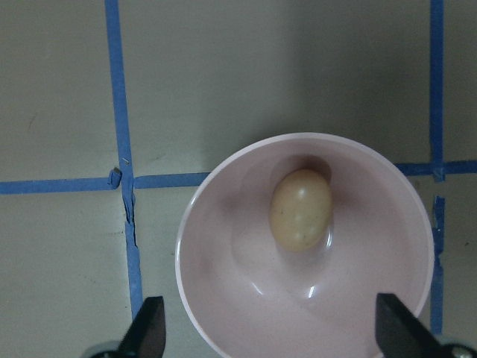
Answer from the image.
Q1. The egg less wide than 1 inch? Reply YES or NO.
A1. NO

